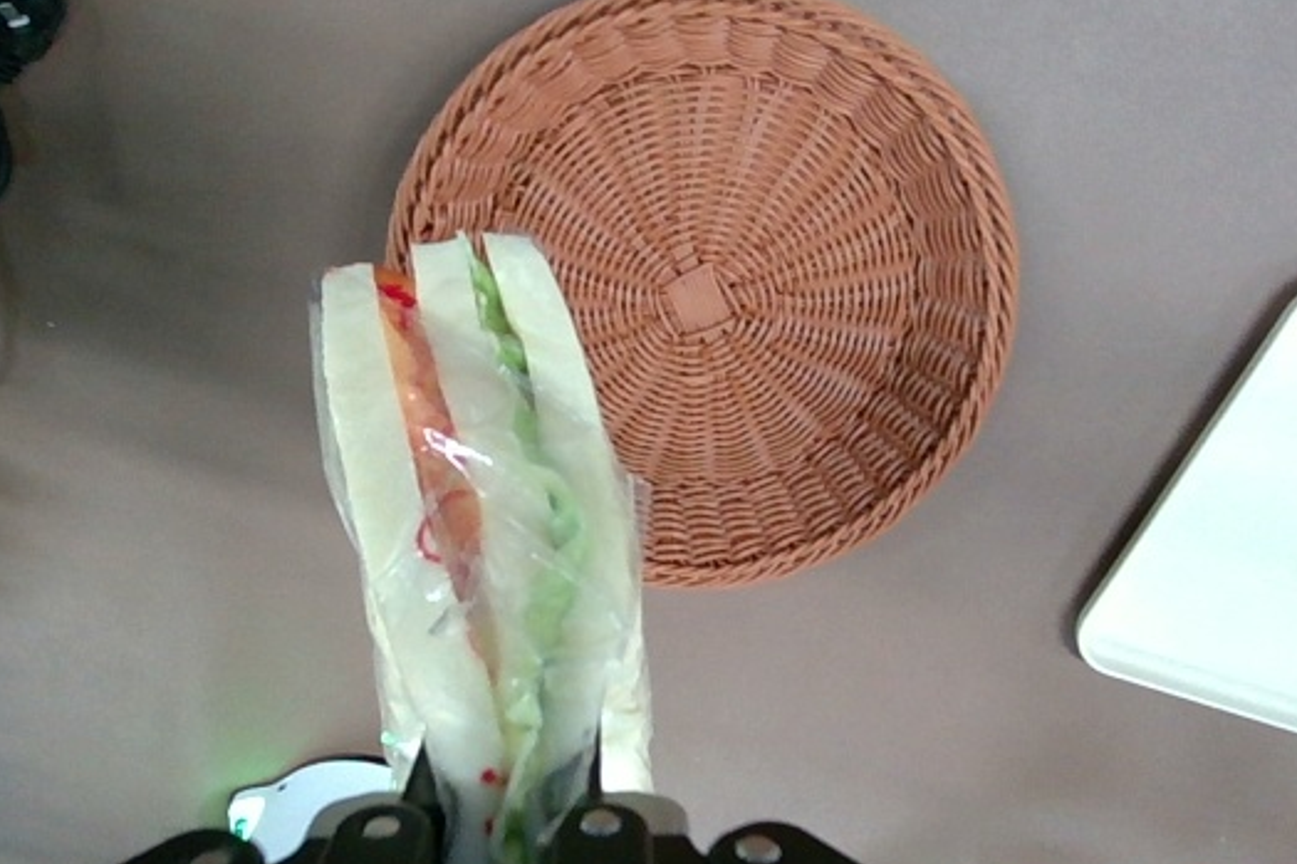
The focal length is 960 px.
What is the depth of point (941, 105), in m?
0.41
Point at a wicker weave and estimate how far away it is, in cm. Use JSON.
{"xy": [763, 199], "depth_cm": 46.5}
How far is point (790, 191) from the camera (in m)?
0.46
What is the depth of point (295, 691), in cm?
63.4
